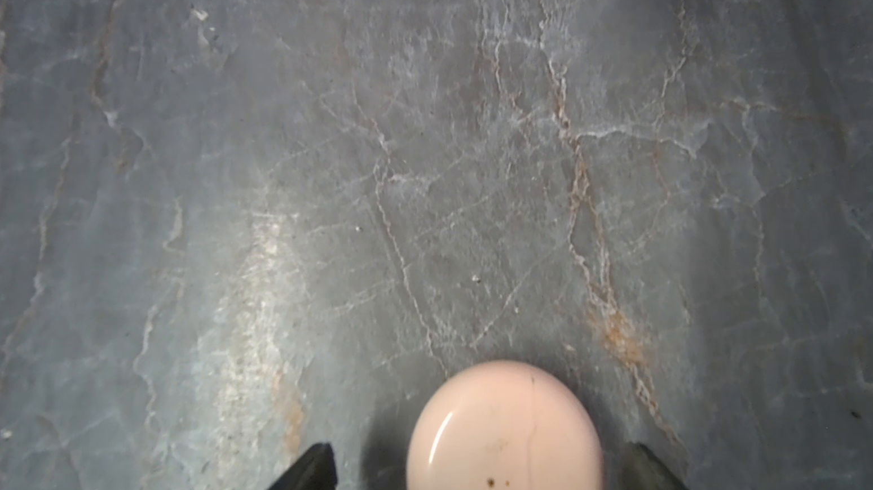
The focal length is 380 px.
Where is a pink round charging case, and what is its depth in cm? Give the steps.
Location: (504, 485)
Edge pixels: (406, 479), (603, 476)
Span in the image = √((603 - 406)² + (479 - 476)²) = 197 px
Actual span ≈ 4.8 cm
Depth = focal length · actual span / span in the image = 380 · 4.8 / 197 = 9.3 cm
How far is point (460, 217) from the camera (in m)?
0.120
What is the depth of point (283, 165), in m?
0.123
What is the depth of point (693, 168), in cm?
12.4
